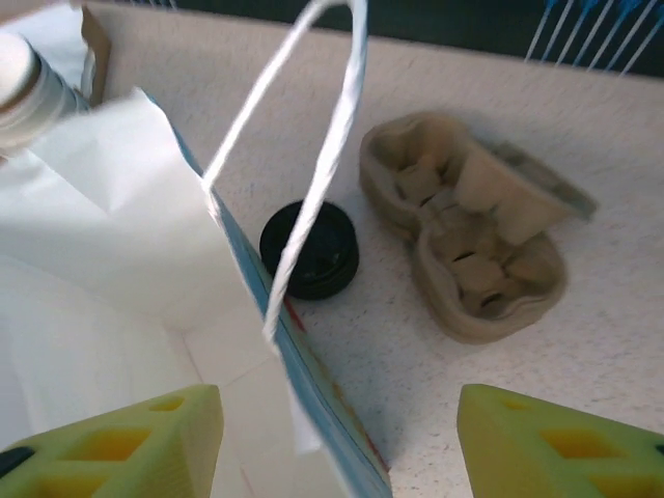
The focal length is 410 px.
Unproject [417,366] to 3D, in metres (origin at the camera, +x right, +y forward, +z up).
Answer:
(0.078, 0.377, -0.105)

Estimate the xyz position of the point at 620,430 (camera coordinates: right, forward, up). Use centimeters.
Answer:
(4.8, 6.7, -3.0)

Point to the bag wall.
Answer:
(301, 383)

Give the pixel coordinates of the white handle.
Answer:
[328,158]

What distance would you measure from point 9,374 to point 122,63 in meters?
0.52

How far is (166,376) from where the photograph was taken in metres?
0.32

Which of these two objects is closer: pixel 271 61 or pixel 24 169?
pixel 24 169

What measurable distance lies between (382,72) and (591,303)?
0.36 m

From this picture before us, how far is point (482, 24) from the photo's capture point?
1.567 feet

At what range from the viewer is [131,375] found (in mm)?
272

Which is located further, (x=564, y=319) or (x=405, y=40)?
(x=405, y=40)

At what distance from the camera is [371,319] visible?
15.65 inches

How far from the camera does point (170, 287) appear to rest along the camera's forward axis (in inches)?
12.29

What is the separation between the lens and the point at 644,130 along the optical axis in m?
0.45

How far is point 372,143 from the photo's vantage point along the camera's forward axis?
37.6 centimetres

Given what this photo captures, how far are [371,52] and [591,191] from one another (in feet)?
1.04

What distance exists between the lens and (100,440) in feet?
0.23

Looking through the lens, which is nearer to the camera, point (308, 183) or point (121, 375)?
point (121, 375)

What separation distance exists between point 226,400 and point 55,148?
276 mm
